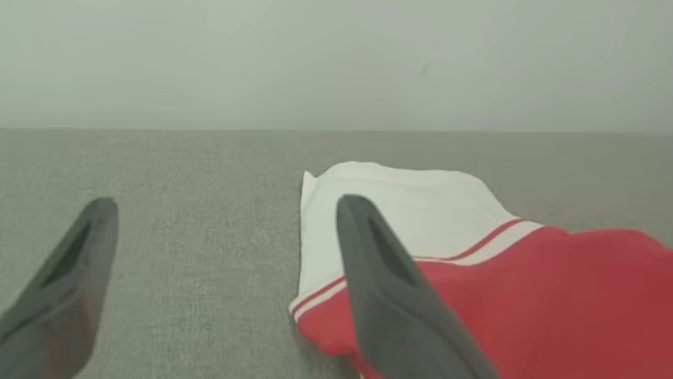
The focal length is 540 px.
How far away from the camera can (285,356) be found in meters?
0.232

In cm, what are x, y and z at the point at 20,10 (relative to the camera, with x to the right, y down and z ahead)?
(-29.5, -17.2, 45.5)

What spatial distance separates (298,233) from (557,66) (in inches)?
18.13

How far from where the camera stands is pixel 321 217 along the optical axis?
0.311 m

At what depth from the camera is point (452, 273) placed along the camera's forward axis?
276mm

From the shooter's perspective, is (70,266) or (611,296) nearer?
(70,266)

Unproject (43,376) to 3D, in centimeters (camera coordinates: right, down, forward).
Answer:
(-4.1, 2.7, 6.8)

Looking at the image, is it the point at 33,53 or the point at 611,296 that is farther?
the point at 33,53

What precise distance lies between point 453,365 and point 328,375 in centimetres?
16.5

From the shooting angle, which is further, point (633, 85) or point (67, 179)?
point (633, 85)

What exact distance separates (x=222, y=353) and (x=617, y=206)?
0.288 m

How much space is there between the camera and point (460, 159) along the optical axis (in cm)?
41.9

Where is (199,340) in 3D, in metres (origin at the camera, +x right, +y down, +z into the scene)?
(-0.060, 0.067, 0.228)

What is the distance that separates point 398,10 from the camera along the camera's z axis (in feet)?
1.847

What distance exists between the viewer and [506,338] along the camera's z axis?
9.77 inches

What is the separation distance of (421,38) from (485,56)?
7.8 cm

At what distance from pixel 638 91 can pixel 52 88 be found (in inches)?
25.92

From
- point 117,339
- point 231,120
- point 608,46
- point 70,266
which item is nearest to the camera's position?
point 70,266

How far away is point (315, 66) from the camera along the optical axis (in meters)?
0.570

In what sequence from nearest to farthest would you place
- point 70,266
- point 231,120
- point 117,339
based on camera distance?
point 70,266, point 117,339, point 231,120

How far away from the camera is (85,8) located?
47.2 centimetres

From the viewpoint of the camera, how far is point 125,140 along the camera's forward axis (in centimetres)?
37.3

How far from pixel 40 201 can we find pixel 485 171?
300mm
